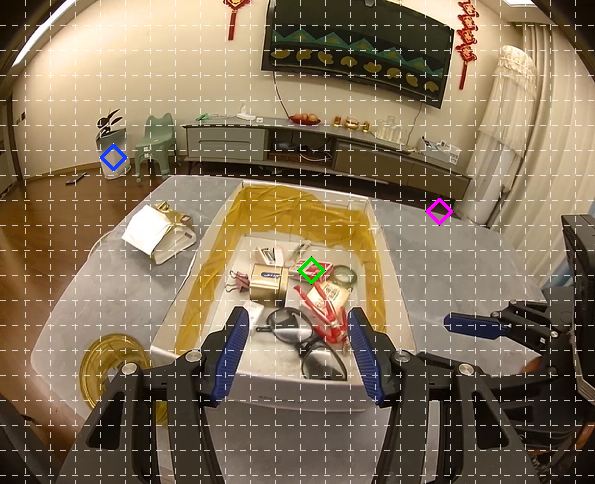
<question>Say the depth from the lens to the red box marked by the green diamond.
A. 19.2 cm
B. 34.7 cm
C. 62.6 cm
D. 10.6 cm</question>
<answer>B</answer>
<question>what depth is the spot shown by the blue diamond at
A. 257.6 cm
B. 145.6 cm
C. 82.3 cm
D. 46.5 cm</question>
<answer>B</answer>
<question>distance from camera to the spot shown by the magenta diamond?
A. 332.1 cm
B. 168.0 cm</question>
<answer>B</answer>
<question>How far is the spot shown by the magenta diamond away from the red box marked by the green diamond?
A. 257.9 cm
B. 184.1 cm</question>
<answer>B</answer>
